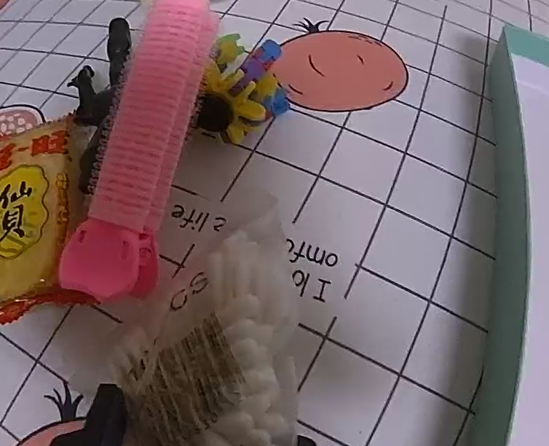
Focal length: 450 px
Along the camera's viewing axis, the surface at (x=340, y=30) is 22.8cm out.
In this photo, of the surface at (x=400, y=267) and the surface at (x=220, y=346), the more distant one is the surface at (x=400, y=267).
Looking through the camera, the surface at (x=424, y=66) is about 21.4cm away.
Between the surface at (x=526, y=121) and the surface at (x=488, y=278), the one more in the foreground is the surface at (x=488, y=278).
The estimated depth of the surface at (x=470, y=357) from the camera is 14.4cm.
